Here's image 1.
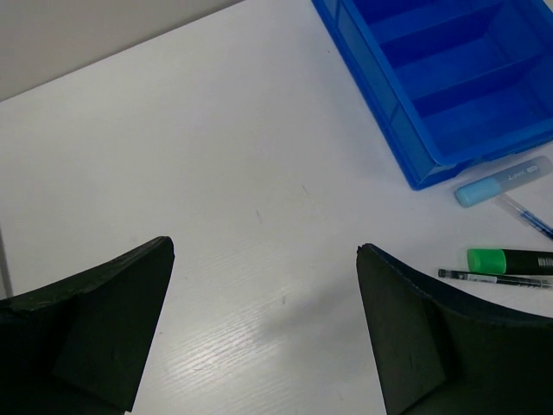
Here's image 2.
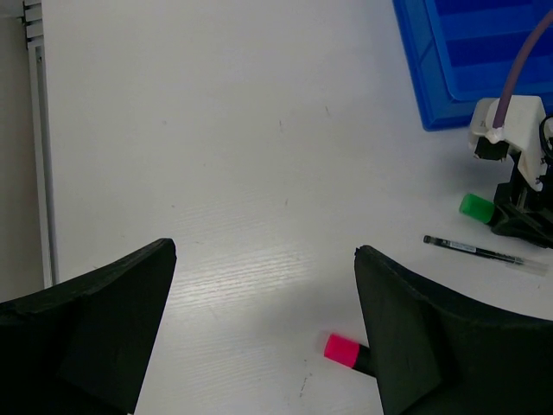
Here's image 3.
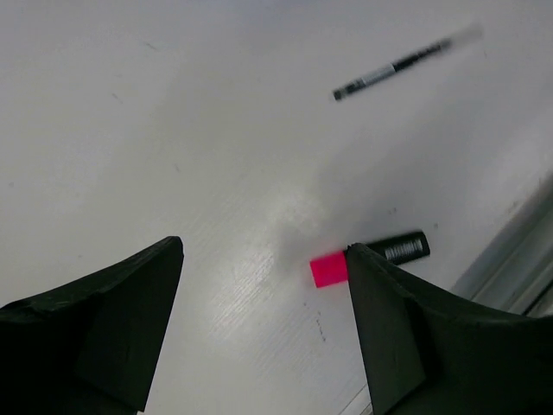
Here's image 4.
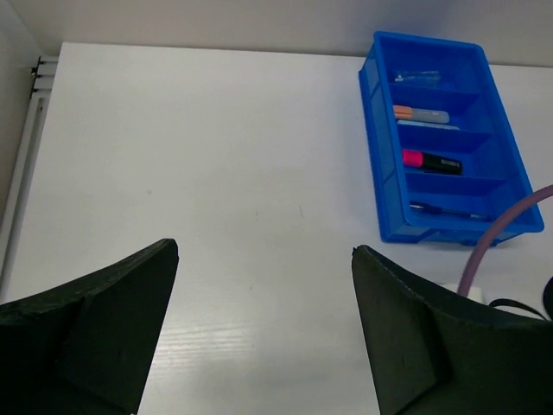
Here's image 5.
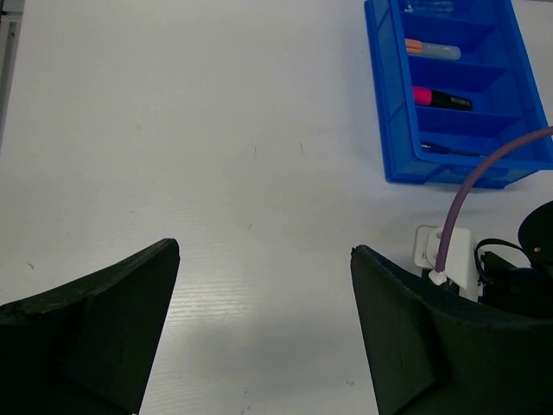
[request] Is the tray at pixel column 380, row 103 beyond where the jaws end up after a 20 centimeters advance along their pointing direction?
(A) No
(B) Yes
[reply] B
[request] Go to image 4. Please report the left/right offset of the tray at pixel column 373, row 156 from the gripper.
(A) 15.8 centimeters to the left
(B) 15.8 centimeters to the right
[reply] B
